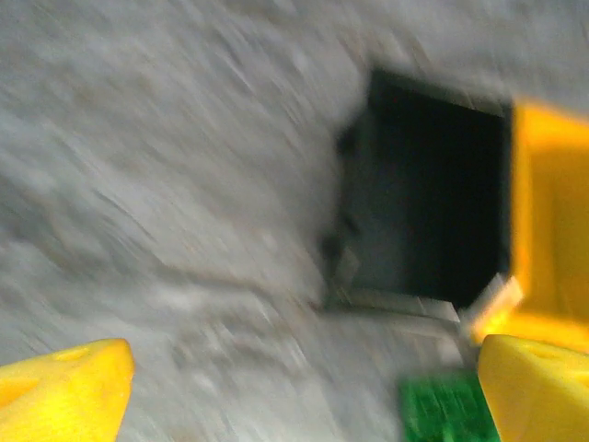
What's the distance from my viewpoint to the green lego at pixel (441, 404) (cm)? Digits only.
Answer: 27.4
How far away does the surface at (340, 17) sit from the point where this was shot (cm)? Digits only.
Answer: 35.5
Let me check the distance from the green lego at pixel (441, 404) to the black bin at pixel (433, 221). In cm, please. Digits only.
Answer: 14.9
